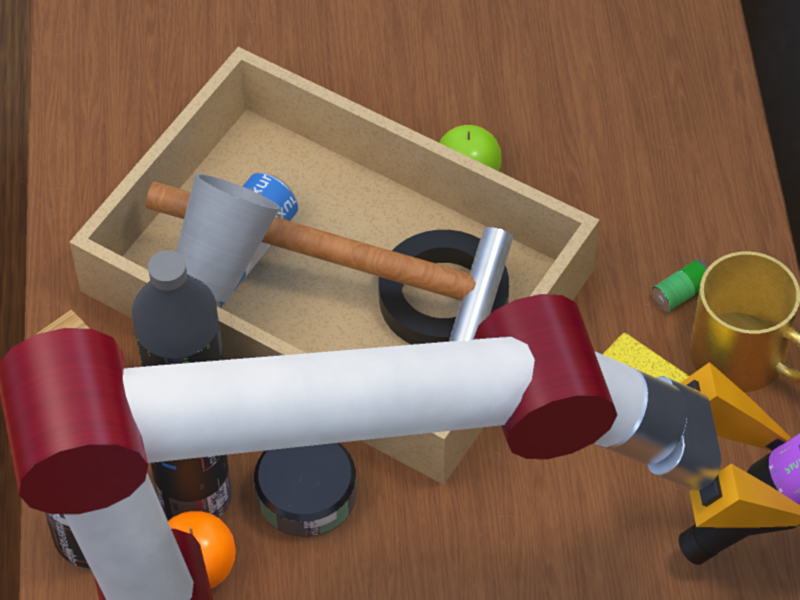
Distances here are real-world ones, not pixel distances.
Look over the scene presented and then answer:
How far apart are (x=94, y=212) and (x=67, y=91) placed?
14.8 centimetres

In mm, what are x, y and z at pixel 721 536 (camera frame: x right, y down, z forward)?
(257, 189, 1794)

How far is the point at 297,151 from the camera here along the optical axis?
2.092 m

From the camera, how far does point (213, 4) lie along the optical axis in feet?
7.216

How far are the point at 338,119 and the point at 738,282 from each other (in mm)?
393

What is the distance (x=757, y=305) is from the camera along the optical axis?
1.966 meters

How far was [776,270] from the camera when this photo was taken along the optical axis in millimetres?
1912

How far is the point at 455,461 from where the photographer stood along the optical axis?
6.206 feet

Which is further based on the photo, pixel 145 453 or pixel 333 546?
pixel 333 546

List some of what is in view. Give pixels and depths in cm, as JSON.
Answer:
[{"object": "battery", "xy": [679, 286], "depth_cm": 197.4}, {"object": "cup", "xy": [223, 232], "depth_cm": 187.9}]

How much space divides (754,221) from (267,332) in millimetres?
455

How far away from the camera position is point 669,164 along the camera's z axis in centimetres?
208.2

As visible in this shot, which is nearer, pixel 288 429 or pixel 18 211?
pixel 288 429

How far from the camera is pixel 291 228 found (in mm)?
1946

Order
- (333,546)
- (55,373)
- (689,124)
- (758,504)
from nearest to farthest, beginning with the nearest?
(55,373)
(758,504)
(333,546)
(689,124)

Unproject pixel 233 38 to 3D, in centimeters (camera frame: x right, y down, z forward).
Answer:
(-16.1, -25.3, 217.5)

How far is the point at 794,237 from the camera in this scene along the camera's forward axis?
2670 mm

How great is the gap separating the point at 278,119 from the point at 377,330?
0.822 ft
